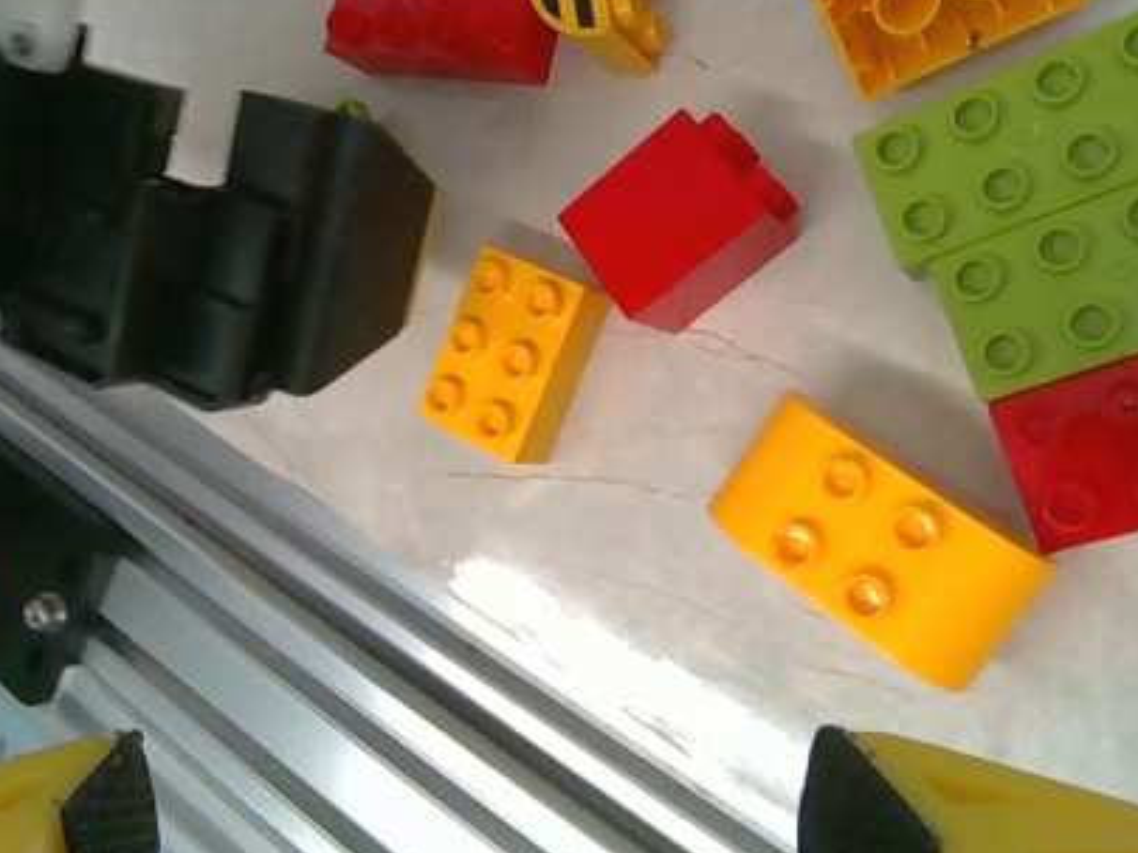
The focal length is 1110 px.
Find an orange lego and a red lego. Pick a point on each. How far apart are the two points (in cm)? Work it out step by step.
Orange lego: at (849, 527), depth ≈ 21.4 cm
Red lego: at (685, 218), depth ≈ 24.3 cm
Difference across the image ≈ 6.9 cm
Depth difference = 24.3 − 21.4 = 2.9 cm
Total distance = √(difference across the image² + depth difference²) = √(6.9² + 2.9²) = 7.5 cm
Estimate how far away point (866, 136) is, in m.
0.237
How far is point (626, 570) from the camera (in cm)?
27.6
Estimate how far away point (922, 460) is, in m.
0.243
